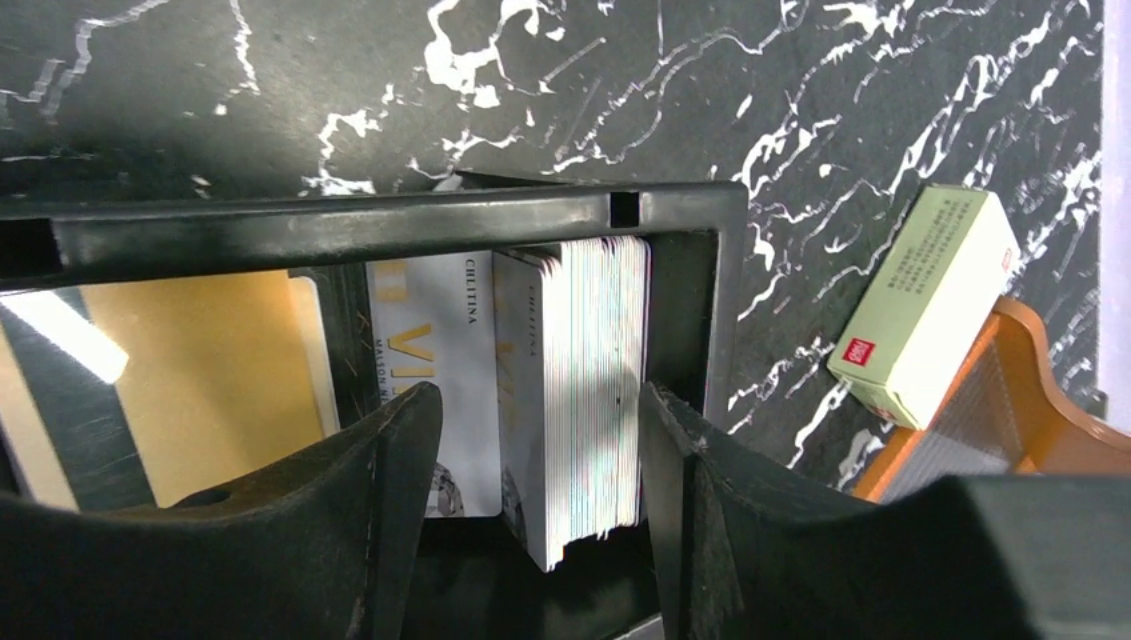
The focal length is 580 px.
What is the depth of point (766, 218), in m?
0.25
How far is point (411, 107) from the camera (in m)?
0.16
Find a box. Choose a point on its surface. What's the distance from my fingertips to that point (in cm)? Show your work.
Where the fingertips would meet: at (536, 394), depth ≈ 14.9 cm
Box: at (940, 280), depth ≈ 27.4 cm
Ahead = object depth - fingertip depth = 27.4 - 14.9 = 12.5 cm
Right of the fingertips ≈ 18.7 cm
Down from the fingertips ≈ -3.9 cm
Straight-line distance = √(ahead² + right² + down²) = √(12.5² + 18.7² + (-3.9)²) = 22.8 cm
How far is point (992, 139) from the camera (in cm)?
32.5
